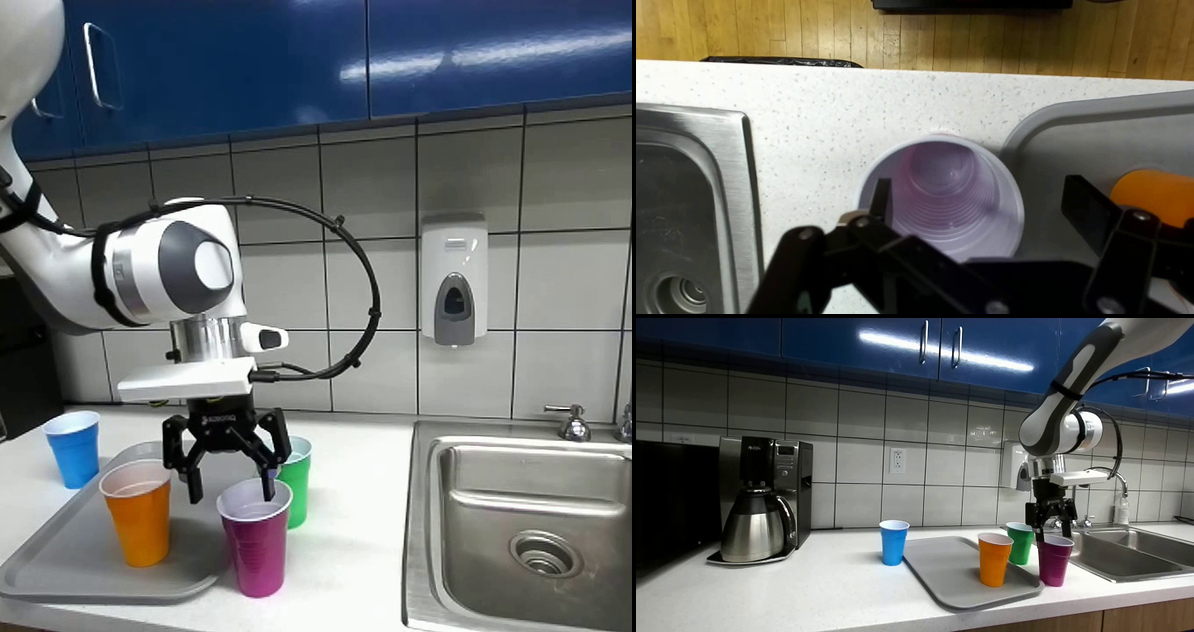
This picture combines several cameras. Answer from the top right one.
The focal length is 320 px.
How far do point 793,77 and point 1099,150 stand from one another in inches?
10.91

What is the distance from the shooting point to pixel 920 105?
28.0cm

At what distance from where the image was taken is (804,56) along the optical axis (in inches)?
44.90

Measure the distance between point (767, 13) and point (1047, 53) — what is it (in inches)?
38.04

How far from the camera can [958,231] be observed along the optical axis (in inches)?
9.61

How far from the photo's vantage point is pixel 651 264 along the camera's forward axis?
483 millimetres

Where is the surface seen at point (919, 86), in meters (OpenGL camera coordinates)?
(0.002, 0.062, -0.277)

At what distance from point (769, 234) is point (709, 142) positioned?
0.337ft

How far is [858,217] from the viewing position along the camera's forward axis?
0.385 feet

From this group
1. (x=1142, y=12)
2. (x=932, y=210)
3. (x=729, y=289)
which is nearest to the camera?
(x=932, y=210)

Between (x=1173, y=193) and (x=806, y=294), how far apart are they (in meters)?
0.24

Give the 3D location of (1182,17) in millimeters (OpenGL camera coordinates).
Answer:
(837, 442, -1012)

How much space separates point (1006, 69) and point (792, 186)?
94.8 centimetres

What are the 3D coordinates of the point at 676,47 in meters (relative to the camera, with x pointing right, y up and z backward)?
(-0.877, 0.403, -1.168)

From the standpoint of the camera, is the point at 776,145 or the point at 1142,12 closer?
the point at 776,145

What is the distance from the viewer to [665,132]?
0.30 metres

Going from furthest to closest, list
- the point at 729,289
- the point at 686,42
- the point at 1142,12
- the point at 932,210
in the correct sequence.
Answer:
the point at 686,42 → the point at 1142,12 → the point at 729,289 → the point at 932,210

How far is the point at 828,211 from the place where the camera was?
0.995 feet

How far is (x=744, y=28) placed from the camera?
1.13 meters

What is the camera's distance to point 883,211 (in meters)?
0.13

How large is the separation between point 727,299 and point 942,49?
0.96 metres

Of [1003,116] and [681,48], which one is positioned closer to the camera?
[1003,116]

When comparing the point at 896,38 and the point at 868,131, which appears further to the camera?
the point at 896,38
